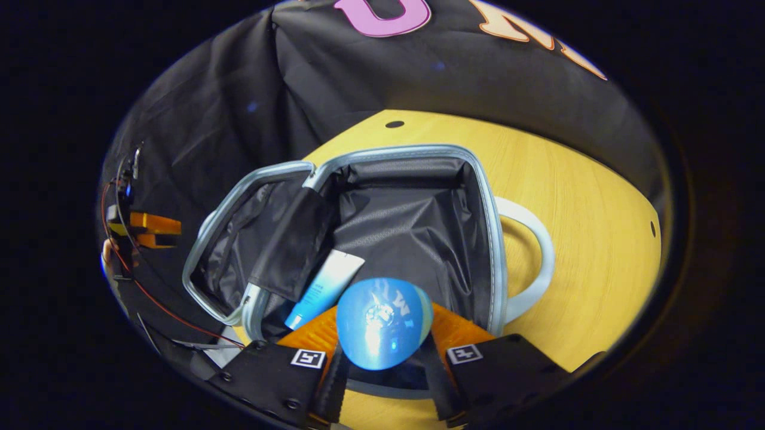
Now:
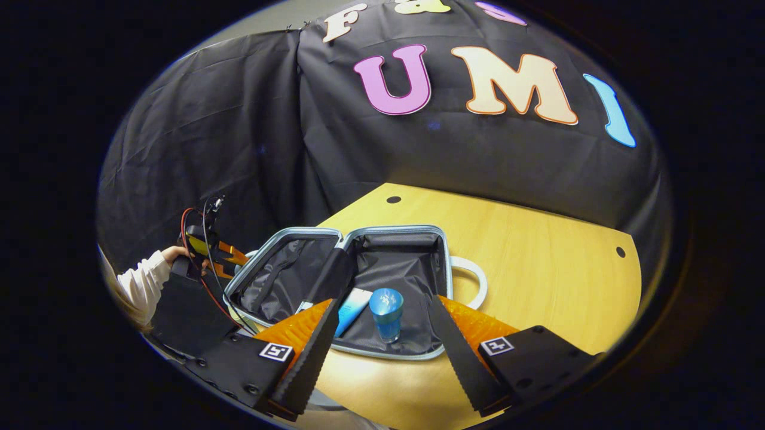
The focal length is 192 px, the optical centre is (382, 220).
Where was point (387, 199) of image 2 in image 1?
[386, 124]
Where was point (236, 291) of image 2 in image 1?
[197, 265]
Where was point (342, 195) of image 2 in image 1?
[333, 128]
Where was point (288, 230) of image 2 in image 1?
[257, 174]
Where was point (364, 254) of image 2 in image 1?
[351, 193]
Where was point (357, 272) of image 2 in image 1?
[338, 222]
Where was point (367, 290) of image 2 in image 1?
[351, 254]
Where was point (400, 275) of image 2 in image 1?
[404, 227]
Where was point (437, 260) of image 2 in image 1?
[463, 202]
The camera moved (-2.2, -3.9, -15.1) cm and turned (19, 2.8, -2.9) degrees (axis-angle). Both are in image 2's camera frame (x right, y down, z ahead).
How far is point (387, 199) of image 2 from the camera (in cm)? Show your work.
Match in image 1: (386, 124)
Lens distortion: too large to triangulate
Depth by eye: about 74.7 cm
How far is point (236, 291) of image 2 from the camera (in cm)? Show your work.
Match in image 1: (197, 265)
Lens distortion: too large to triangulate
Depth by eye: about 29.3 cm
